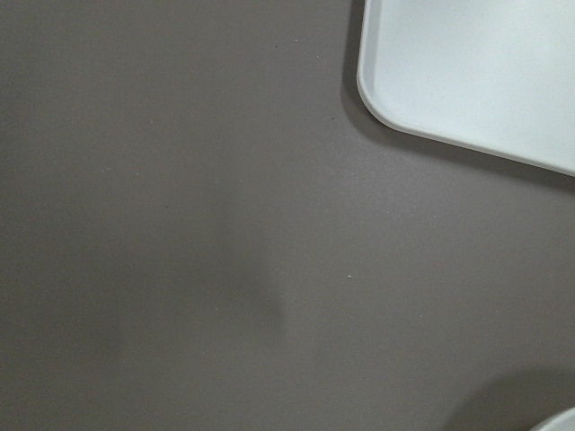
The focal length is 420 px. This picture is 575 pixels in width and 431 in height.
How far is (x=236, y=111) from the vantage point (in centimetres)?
25.1

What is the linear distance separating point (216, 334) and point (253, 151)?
106mm

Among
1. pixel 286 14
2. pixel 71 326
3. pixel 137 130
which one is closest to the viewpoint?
pixel 71 326

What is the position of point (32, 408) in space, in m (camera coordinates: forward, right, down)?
(0.191, -0.117, 0.087)

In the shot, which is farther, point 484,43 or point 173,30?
point 484,43

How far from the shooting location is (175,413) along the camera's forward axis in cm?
20.4

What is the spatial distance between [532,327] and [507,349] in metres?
0.02

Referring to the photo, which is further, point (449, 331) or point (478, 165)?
point (478, 165)

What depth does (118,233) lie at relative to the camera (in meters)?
0.22

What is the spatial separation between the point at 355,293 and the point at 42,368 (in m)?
0.16

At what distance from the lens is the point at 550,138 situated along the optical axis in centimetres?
30.0

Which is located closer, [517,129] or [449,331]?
[449,331]

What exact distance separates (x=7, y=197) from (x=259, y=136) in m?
0.14

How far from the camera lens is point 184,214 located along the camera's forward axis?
0.750 feet

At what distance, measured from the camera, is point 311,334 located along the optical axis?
0.23m

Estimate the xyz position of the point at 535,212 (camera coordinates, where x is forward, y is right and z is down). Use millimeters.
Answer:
(283, 168, -4)

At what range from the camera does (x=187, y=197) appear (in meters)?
0.23

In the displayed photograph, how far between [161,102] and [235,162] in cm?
5.5

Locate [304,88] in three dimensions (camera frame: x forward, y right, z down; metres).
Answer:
(0.265, 0.010, -0.082)

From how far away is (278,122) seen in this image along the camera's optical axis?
0.26 m

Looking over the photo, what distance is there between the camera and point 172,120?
0.789ft

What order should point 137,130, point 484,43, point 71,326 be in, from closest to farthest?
point 71,326 < point 137,130 < point 484,43

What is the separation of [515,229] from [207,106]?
21.3 centimetres
